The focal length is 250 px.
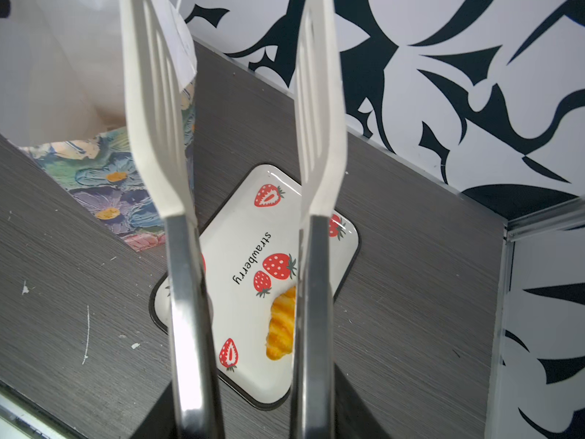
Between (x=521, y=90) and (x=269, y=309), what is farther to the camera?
(x=521, y=90)

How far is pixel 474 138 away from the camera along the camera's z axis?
0.535 metres

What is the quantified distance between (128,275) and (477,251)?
28.29 inches

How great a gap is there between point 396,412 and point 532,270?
389 mm

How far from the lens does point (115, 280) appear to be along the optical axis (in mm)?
375

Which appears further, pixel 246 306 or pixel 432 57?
pixel 432 57

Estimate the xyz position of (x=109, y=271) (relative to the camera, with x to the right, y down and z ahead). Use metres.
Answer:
(-0.307, 0.082, 0.376)

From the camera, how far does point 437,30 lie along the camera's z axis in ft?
1.426

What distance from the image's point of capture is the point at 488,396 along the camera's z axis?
493 millimetres

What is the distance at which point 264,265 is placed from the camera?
0.450 m

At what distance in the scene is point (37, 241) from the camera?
1.176ft

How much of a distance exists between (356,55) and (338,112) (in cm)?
51.8

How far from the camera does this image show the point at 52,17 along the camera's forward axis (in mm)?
240

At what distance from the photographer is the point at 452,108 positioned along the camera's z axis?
50.9cm

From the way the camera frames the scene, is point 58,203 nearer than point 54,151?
No

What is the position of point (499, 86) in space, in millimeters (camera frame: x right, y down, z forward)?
(343, -207, 461)

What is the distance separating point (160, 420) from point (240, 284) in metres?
0.371

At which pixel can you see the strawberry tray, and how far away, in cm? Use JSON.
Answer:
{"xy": [224, 236], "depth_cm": 44.6}
